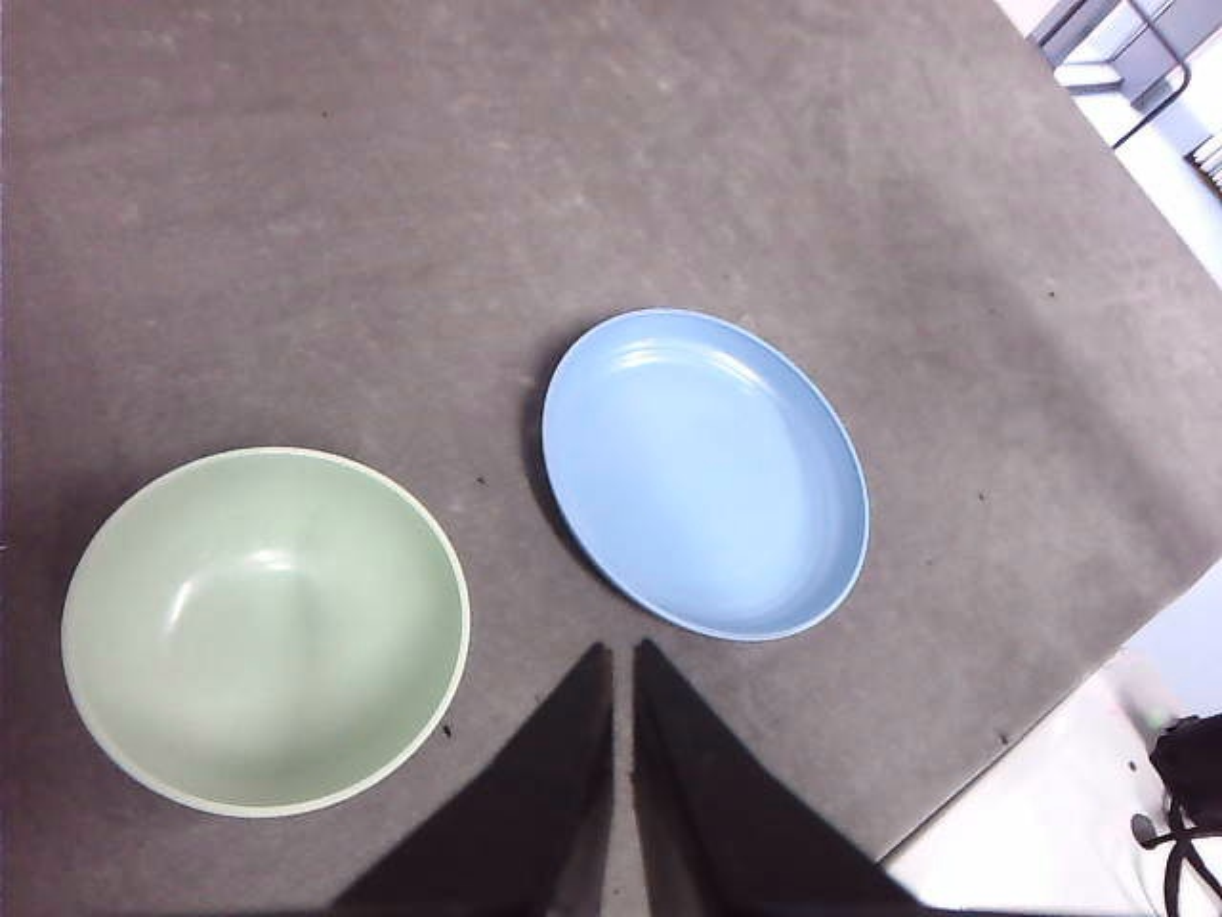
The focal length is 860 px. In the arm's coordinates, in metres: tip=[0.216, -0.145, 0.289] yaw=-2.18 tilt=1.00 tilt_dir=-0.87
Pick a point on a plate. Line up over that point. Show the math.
Plate: at (705, 470)
Spot straight below the gripper: (369, 909)
Offset right in the image ≈ 0.149 m
Offset up in the image ≈ 0.226 m
Image right, in the arm's axes = (cos(yaw), sin(yaw)) = (cos(-2.18), sin(-2.18)) = (-0.572, -0.820)
Image up, in the arm's axes = (-sin(yaw), cos(yaw)) = (0.820, -0.572)
Move = offset right × image right + offset up × image up = 0.149 × (-0.572, -0.820) + 0.226 × (0.820, -0.572) = (0.100, -0.251) m
New position = tip + move = (0.216, -0.145) + (0.100, -0.251) = (0.316, -0.396) m
Distance to move = √(0.100² + (-0.251)²) = 0.270 m
Lined up before moving (within 0.02 m)? 0.270 ≥ 0.02, so no
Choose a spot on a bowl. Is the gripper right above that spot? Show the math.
Bowl: at (264, 625)
Spot straight below the gripper: (369, 909)
Offset right in the image ≈ -0.060 m
Offset up in the image ≈ 0.102 m
Image right, in the arm's axes = (cos(yaw), sin(yaw)) = (cos(-2.18), sin(-2.18)) = (-0.572, -0.820)
Image up, in the arm's axes = (-sin(yaw), cos(yaw)) = (0.820, -0.572)
Move = offset right × image right + offset up × image up = -0.060 × (-0.572, -0.820) + 0.102 × (0.820, -0.572) = (0.118, -0.009) m
New position = tip + move = (0.216, -0.145) + (0.118, -0.009) = (0.334, -0.154) m
Distance to move = √(0.118² + (-0.009)²) = 0.118 m
Lined up (within 0.02 m)? 0.118 ≥ 0.02, so no
